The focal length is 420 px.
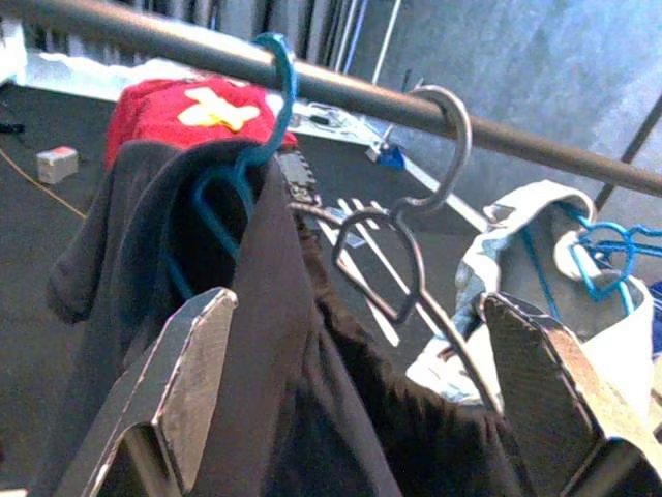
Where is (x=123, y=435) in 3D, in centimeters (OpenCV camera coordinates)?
(-3.3, 2.9, 6.5)

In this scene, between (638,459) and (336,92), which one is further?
(336,92)

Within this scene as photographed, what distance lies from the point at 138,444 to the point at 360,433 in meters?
0.117

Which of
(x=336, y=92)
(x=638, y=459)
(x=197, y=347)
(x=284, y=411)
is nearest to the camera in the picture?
(x=638, y=459)

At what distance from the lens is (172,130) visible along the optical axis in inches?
44.98

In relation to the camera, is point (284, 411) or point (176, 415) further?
point (284, 411)

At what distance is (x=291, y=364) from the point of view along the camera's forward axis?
175mm

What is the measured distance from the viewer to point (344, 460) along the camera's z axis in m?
0.164

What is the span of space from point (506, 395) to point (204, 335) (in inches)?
2.70

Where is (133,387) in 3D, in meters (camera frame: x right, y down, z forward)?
(-0.035, 0.024, 0.072)

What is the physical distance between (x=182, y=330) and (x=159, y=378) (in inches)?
0.49

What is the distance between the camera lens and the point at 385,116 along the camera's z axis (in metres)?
0.235

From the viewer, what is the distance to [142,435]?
6.6cm

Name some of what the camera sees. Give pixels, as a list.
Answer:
- silver wire hanger (462, 142)
- blue hanger (287, 91)

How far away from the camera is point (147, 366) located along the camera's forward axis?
77mm

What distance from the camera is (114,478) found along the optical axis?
62 millimetres

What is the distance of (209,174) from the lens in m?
0.226
